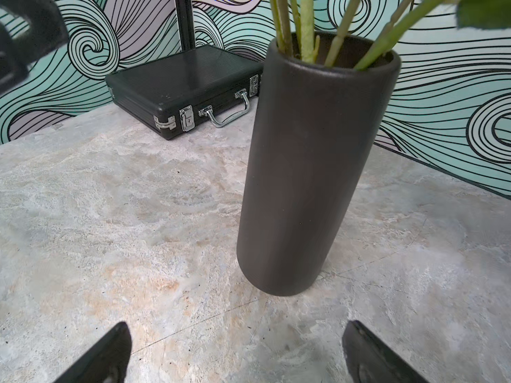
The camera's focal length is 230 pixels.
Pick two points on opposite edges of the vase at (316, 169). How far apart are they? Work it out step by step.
Physical size ≈ 20.8 cm
Edges: (299, 292), (335, 34)
Size in pixels = √((335 − 299)² + (292 − 34)²) = 260 px
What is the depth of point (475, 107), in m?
0.366
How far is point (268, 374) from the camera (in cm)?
21.2
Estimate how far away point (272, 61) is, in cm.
13.1
